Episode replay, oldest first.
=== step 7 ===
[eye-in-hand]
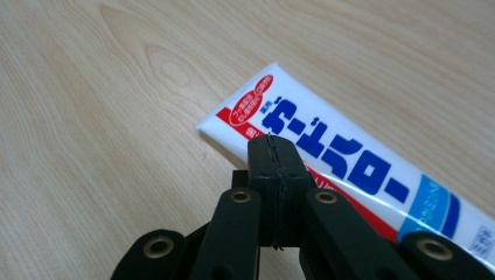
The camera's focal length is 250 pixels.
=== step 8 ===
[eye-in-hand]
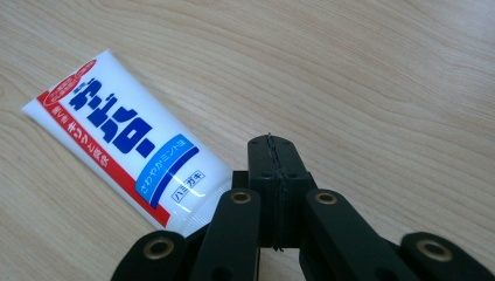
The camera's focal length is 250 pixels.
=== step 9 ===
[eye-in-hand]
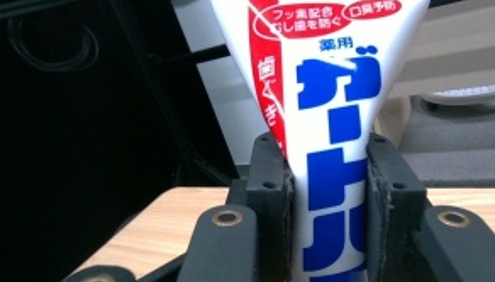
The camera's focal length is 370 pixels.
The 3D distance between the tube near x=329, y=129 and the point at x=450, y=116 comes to 185.1cm.
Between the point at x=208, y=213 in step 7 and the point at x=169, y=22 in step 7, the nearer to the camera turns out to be the point at x=208, y=213 in step 7.
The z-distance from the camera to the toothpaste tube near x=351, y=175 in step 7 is 12.6cm.
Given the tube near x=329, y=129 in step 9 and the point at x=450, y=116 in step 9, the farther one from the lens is the point at x=450, y=116 in step 9.
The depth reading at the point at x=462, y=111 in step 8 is 16.0cm.
